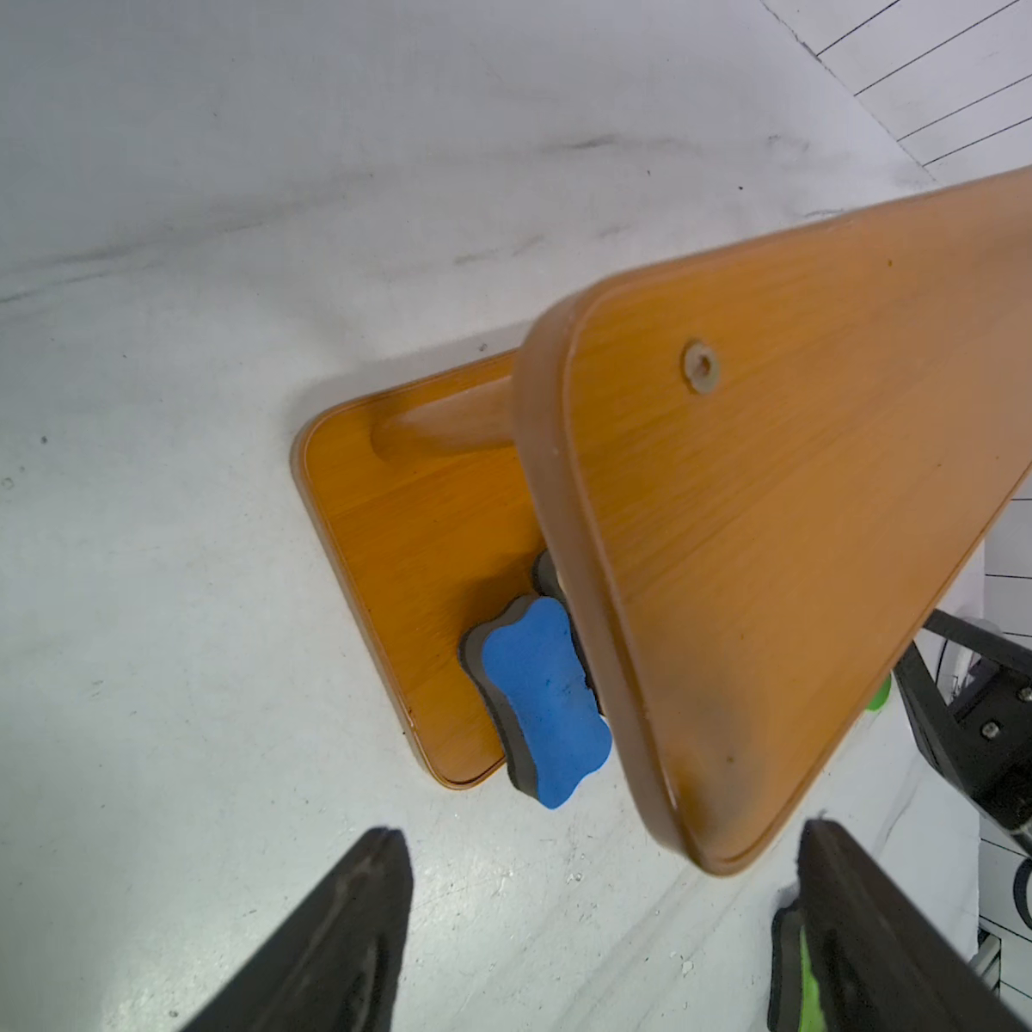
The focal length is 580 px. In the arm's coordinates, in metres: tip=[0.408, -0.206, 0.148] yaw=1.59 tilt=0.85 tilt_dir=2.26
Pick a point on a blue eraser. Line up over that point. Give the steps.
Blue eraser: pixel (521, 664)
Spot straight below the gripper: (326, 687)
Error right in the picture ≈ 0.056 m
Error up in the picture ≈ 0.004 m
Picture right, in the arm's axes = (cos(yaw), sin(yaw)) = (cos(1.59), sin(1.59)) = (-0.019, 1.000)
Picture up, in the arm's axes = (-sin(yaw), cos(yaw)) = (-1.000, -0.019)
Move = error right · picture right + error up · picture up = 0.056 · (-0.019, 1.000) + 0.004 · (-1.000, -0.019) = (-0.005, 0.056) m
Goal = tip + move = (0.408, -0.206) + (-0.005, 0.056) = (0.403, -0.150) m
Distance to move = √((-0.005)² + 0.056²) = 0.056 m
Already lined up (within 0.02 m)? 0.056 ≥ 0.02, so no
